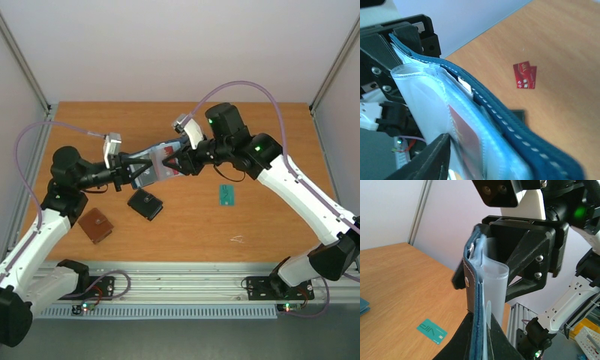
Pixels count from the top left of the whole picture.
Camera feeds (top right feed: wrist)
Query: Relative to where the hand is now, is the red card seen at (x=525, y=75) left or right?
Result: right
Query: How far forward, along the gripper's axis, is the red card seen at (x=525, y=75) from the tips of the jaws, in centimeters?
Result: 37.3
